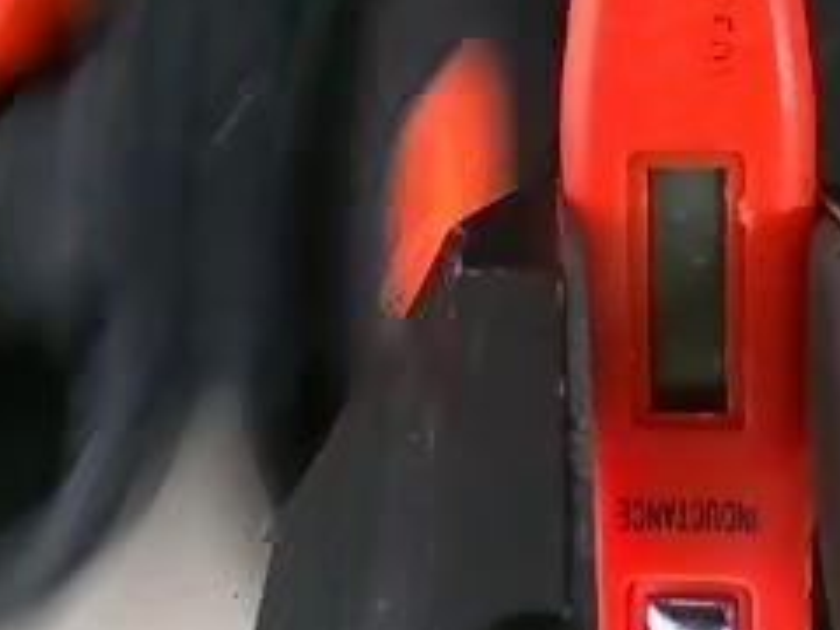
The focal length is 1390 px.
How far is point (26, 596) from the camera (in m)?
0.145
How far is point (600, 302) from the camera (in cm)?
9.1
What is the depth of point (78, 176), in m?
0.147
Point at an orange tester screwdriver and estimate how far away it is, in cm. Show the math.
Position in the image: (687, 148)
Edges: (565, 99), (810, 99)
Size in pixels = 810 − 565 = 245 px
Actual size ≈ 1.6 cm
Distance from the camera = focal length × actual size / size in pixels = 1390 × 1.6 / 245 = 9.1 cm
